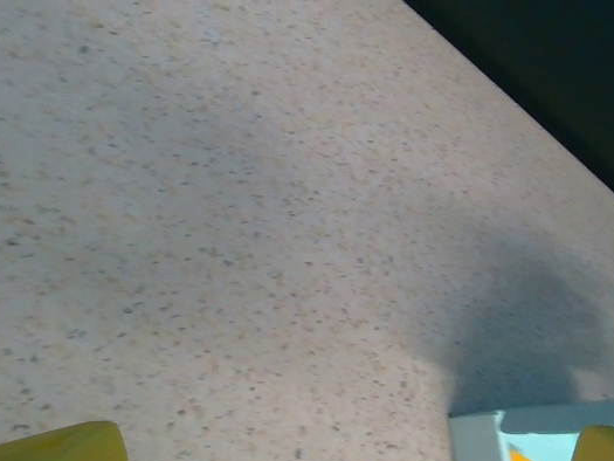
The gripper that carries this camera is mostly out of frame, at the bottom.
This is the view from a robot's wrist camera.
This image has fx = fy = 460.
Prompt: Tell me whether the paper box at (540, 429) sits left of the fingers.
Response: no

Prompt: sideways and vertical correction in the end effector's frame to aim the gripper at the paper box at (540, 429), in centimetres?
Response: right by 9.6 centimetres; down by 9.5 centimetres

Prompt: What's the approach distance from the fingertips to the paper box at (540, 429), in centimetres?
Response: 10.0 centimetres

